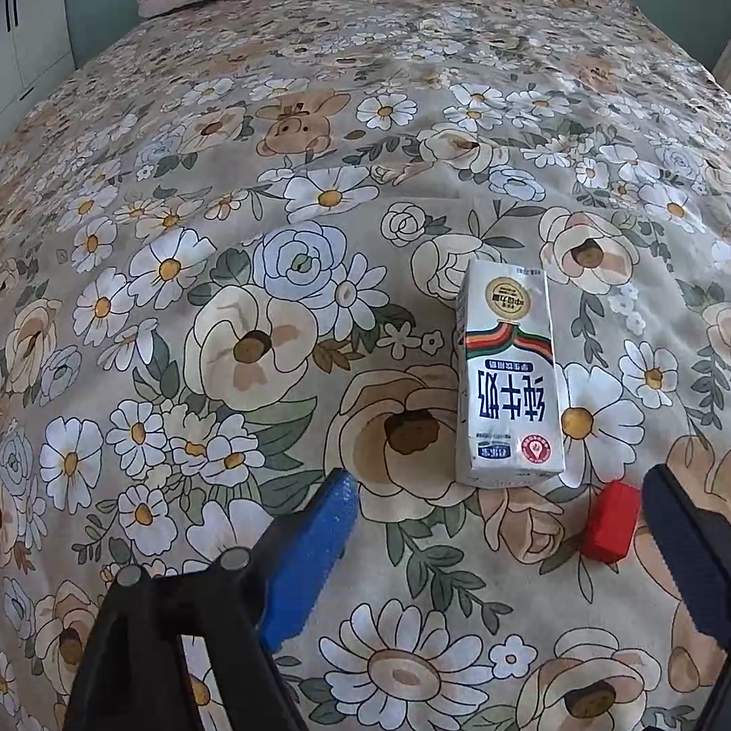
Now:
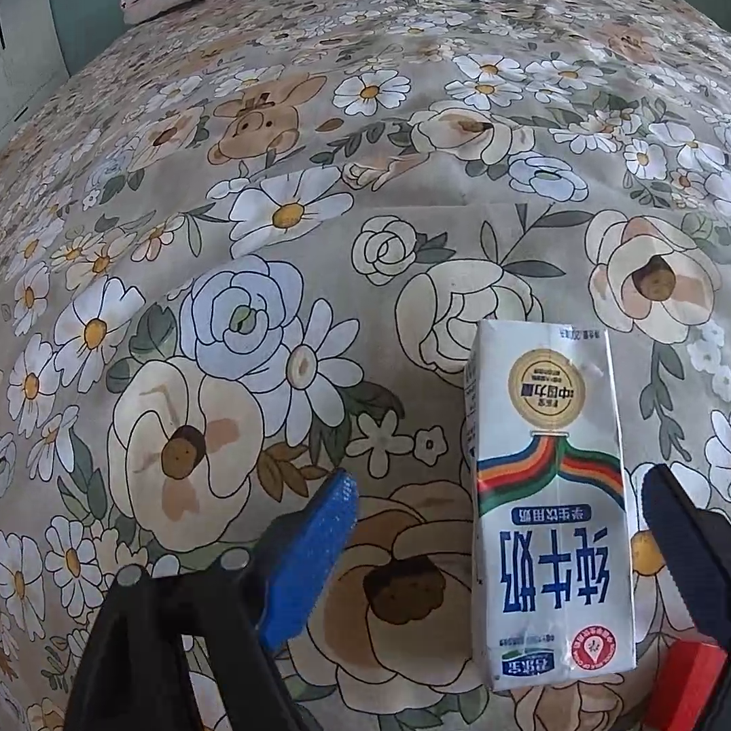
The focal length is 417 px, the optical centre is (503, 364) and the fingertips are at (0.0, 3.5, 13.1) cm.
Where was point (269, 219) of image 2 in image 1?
[315, 199]
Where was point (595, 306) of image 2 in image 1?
[543, 266]
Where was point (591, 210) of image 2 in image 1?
[544, 206]
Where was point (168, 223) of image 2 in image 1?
[234, 195]
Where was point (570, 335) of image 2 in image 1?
[522, 272]
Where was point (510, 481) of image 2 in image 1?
[484, 344]
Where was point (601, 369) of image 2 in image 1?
[541, 291]
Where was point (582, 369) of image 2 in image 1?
[529, 290]
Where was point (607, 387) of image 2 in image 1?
[544, 301]
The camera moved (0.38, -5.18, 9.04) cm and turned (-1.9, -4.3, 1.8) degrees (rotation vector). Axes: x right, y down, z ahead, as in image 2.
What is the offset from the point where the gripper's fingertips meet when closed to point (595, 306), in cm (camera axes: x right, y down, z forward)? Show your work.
Same point in image 1: (543, 266)
Lens distortion: small
Corrected for the turn = (543, 266) rotated by (1.9, 4.3, -1.8) degrees = (572, 249)
Disparity in y = 249 - 306 = -57 px
Pixels from centre = 249 - 364 = -115 px
Depth = (focal length * move down - pixels from centre * move ahead) / disparity = (417 * (-5.18) - (-115) * 9.04) / (-57) = (-2160.06 - (-1039.6)) / (-57) = -1120.46 / (-57) = 19.7 cm
Right of the camera = (x - centre x) * depth / focal length = (595 - 503) * 19.7 / 417 = 4.3 cm
Down from the camera = (y - centre y) * depth / focal length = (306 - 364) * 19.7 / 417 = -2.7 cm
Offset = (right, down, depth) - fingertips = (4.3, -2.7, 19.7) - (0.0, 3.5, 13.1) = (4.3, -6.2, 6.6) cm
Is that point where the fingertips would close? no
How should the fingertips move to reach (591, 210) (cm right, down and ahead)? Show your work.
Same point in image 1: (544, 206)
Lens distortion: too large to triangulate
Estimated depth ~ 21.7 cm
Right of the camera ~ 4.9 cm
Down from the camera ~ -8.5 cm
Offset = (right, down, depth) - fingertips = (4.9, -8.5, 21.7) - (0.0, 3.5, 13.1) = (4.9, -12.0, 8.6) cm
Is that point where the fingertips would close? no
